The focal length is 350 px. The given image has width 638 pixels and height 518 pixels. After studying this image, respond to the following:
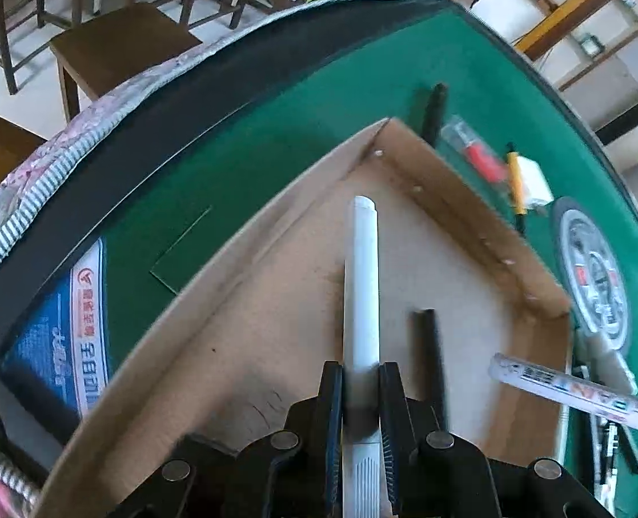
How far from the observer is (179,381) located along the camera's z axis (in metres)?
0.13

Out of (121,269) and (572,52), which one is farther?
(572,52)

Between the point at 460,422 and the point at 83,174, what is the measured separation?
240 mm

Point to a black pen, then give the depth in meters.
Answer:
[434,355], 0.176 meters

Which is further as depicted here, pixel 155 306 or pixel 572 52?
pixel 572 52

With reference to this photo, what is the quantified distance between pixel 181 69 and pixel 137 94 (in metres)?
0.03

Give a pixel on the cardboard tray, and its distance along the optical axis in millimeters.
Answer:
[248,328], 149 millimeters

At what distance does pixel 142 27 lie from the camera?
0.55 m

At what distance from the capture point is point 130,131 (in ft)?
0.54

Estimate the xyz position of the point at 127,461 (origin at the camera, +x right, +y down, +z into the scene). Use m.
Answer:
(-0.077, 0.074, 0.105)

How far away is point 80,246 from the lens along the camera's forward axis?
0.14m

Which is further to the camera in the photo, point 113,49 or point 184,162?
point 113,49

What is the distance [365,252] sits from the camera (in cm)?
13.8

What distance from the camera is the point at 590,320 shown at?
0.29m

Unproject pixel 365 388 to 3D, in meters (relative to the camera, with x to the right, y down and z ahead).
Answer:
(0.015, 0.042, 0.109)

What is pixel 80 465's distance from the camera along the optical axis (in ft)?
0.27

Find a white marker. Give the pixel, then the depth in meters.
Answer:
[362, 282], 0.131 meters

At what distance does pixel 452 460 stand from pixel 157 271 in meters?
0.14

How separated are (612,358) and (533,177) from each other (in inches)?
7.62

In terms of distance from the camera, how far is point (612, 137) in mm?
1442
